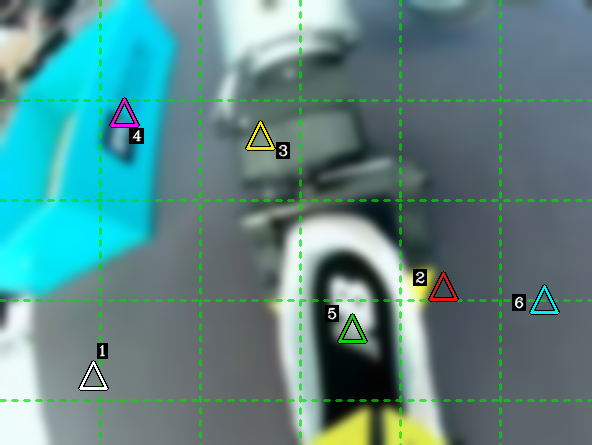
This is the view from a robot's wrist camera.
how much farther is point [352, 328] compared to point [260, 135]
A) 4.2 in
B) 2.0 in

B

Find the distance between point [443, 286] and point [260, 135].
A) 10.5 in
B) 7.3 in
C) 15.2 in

B

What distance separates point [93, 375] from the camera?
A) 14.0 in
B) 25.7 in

A

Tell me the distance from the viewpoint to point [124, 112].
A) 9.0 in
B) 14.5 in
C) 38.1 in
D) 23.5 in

B

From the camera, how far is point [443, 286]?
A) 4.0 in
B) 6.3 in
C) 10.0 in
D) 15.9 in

C

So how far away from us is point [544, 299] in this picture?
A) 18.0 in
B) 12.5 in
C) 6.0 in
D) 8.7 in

D

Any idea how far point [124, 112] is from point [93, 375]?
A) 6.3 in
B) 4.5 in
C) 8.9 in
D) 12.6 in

D

